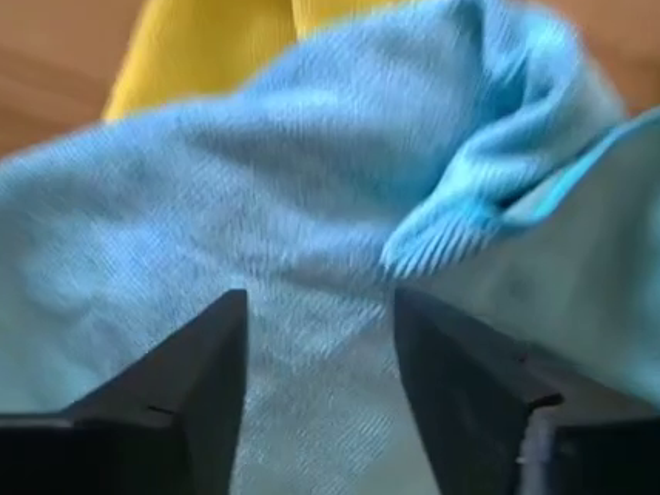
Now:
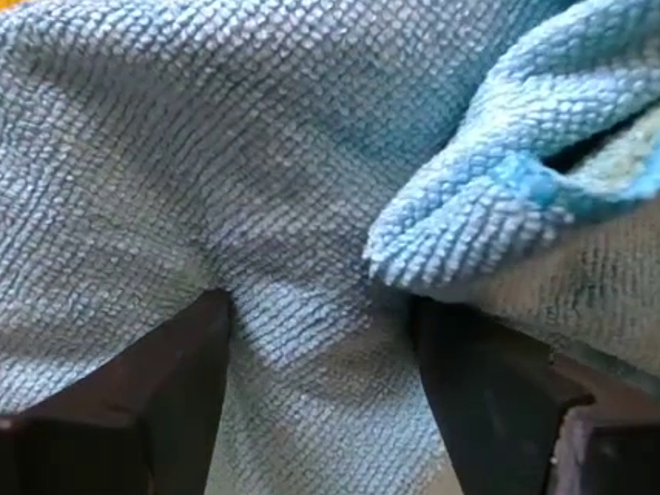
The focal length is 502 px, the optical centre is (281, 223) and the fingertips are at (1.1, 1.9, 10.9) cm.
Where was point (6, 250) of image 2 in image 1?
[139, 250]
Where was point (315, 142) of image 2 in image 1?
[349, 189]
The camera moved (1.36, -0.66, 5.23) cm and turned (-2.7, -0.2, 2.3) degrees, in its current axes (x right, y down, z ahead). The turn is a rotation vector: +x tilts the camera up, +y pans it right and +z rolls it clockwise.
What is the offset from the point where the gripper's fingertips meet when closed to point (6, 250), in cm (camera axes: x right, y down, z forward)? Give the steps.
Match in image 1: (139, 250)
Lens distortion: small
Corrected for the turn = (139, 250) rotated by (2.7, 0.2, -2.3) degrees = (142, 232)
Disparity in x = 142 - 6 = 136 px
Pixels from centre = 142 - 281 = -139 px
Depth = (focal length * move right - pixels from centre * move ahead) / disparity = (502 * 1.36 - (-139) * 5.23) / 136 = (682.72 - (-726.97)) / 136 = 1409.69 / 136 = 10.4 cm
Right of the camera = (x - centre x) * depth / focal length = (6 - 281) * 10.4 / 502 = -5.7 cm
Down from the camera = (y - centre y) * depth / focal length = (250 - 223) * 10.4 / 502 = 0.6 cm
From the fingertips = (right, down, depth) - fingertips = (-5.7, 0.6, 10.4) - (1.1, 1.9, 10.9) = (-6.8, -1.3, -0.5) cm
Between the fingers? no
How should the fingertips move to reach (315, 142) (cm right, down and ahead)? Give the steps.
Match in image 1: (349, 189)
Lens distortion: small
Corrected for the turn = (349, 189) rotated by (2.7, 0.2, -2.3) degrees = (349, 162)
Disparity in x = 349 - 315 = 34 px
Pixels from centre = 349 - 281 = 68 px
Depth = (focal length * move right - pixels from centre * move ahead) / disparity = (502 * 1.36 - 68 * 5.23) / 34 = (682.72 - 355.64) / 34 = 327.08 / 34 = 9.6 cm
Right of the camera = (x - centre x) * depth / focal length = (315 - 281) * 9.6 / 502 = 0.7 cm
Down from the camera = (y - centre y) * depth / focal length = (142 - 223) * 9.6 / 502 = -1.5 cm
From the fingertips = (right, down, depth) - fingertips = (0.7, -1.5, 9.6) - (1.1, 1.9, 10.9) = (-0.4, -3.4, -1.3) cm
Between the fingers? no
